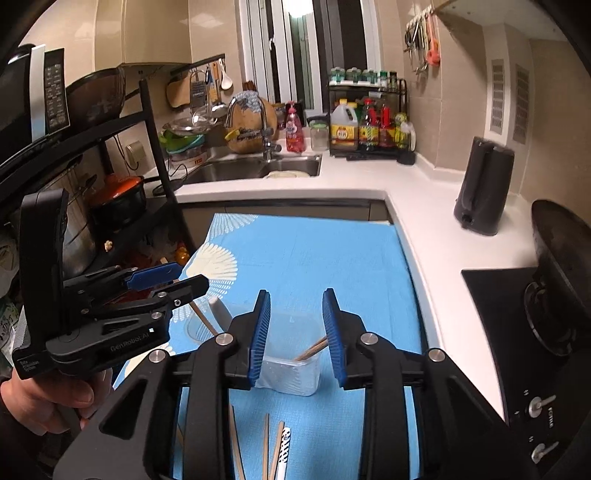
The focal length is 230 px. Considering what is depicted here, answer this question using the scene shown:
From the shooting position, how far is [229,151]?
1.26 meters

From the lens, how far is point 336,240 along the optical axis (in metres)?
0.55

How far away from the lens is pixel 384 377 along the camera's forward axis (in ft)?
0.19

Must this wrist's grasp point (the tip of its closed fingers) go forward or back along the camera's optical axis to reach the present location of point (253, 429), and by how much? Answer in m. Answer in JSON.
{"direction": "forward", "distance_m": 0.111}

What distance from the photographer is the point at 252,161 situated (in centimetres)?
116.6

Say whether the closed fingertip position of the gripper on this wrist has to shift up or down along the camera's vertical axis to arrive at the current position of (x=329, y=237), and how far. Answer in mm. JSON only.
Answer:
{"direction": "up", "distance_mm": 49}

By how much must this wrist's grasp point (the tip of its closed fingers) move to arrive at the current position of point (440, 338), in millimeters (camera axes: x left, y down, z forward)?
(-224, 112, 147)

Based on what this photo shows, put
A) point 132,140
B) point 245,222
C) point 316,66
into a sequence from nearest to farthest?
point 245,222 → point 132,140 → point 316,66

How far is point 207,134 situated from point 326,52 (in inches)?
33.27

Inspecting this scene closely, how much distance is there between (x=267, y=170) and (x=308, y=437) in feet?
3.53

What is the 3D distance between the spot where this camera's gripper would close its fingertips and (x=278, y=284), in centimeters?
34.9

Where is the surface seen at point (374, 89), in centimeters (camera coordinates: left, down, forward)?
(-38.8, -74.4, 87.0)

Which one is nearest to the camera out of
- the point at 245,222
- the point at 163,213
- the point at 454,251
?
the point at 454,251

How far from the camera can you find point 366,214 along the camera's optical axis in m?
0.77

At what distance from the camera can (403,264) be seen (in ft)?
1.59

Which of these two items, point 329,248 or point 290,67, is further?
point 290,67

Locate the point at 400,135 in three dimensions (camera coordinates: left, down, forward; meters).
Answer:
(-0.481, -0.489, 0.873)

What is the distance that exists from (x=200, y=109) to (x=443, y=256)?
1.37 metres

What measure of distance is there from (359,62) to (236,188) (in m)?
1.00

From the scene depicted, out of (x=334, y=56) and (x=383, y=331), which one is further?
(x=334, y=56)

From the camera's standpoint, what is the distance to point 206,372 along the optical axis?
62 mm

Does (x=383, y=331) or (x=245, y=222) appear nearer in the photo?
(x=383, y=331)

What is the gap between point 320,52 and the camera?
93.9 centimetres

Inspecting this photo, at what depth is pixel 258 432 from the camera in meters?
0.24

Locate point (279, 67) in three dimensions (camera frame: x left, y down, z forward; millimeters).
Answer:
(91, -1026, 1033)

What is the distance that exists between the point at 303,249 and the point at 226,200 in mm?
430

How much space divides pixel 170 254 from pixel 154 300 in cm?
94.1
